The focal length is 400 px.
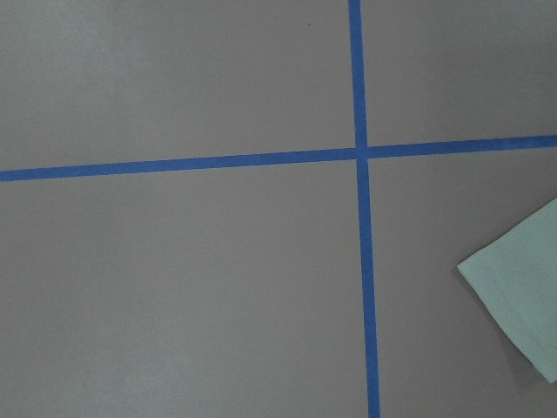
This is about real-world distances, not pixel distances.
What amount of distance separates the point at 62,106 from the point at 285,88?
20.5 centimetres

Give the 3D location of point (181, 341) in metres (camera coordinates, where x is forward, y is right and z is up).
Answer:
(0.364, -0.088, -0.117)

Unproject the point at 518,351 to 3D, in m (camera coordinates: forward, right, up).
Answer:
(0.339, 0.201, -0.118)

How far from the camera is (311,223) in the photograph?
351 millimetres

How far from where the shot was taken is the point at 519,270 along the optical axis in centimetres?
33.5

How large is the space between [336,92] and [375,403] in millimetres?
270

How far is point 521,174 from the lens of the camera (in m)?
0.334

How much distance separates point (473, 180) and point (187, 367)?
29.7 cm

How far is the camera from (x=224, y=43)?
0.354 metres

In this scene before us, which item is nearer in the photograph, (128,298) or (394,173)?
(394,173)

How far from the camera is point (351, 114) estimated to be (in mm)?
345

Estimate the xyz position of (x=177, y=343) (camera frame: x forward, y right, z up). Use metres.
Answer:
(0.365, -0.092, -0.119)

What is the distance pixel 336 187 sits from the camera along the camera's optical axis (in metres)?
0.348

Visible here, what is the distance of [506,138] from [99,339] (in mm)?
397

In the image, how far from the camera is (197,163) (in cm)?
35.8

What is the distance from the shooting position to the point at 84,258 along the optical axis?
0.371 metres

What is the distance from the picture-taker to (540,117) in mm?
331

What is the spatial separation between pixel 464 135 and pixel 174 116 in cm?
24.9

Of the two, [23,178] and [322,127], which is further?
[23,178]

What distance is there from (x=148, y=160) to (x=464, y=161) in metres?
0.273

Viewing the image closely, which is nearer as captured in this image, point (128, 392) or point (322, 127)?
point (322, 127)
